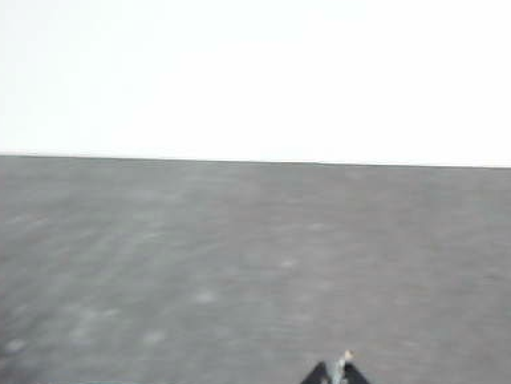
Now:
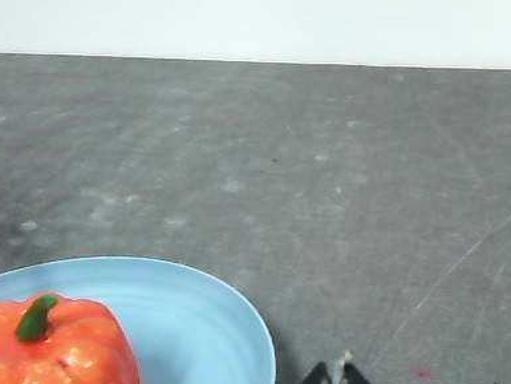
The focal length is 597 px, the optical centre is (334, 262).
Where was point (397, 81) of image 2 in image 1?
[355, 180]
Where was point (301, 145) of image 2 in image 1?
[269, 251]
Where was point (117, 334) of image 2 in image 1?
out of view
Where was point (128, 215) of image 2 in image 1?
[108, 332]
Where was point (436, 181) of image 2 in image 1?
[393, 287]
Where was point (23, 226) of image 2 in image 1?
[8, 346]
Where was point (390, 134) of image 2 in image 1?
[351, 238]
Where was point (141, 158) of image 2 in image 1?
[118, 269]
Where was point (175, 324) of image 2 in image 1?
out of view
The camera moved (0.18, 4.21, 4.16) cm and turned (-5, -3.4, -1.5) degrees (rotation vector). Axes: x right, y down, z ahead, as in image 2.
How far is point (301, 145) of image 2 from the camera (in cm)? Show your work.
In image 1: (269, 251)
Lens distortion: small
Without the rotation = (269, 251) rotated by (5, 3.4, 1.5) degrees = (305, 198)
Parallax in y = 198 − 145 = 53 px
Pixels from centre = 198 − 262 = -64 px
Depth = (focal length × move down − pixels from centre × move ahead) ÷ parallax = (597 × 4.21 − (-64) × 4.16) ÷ 53 = (2513.37 − (-266.24)) ÷ 53 = 2779.61 ÷ 53 = 52.4 cm
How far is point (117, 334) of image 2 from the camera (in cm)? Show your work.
In image 1: out of view, so can't triangulate
Depth by eye ≈ 25.2 cm
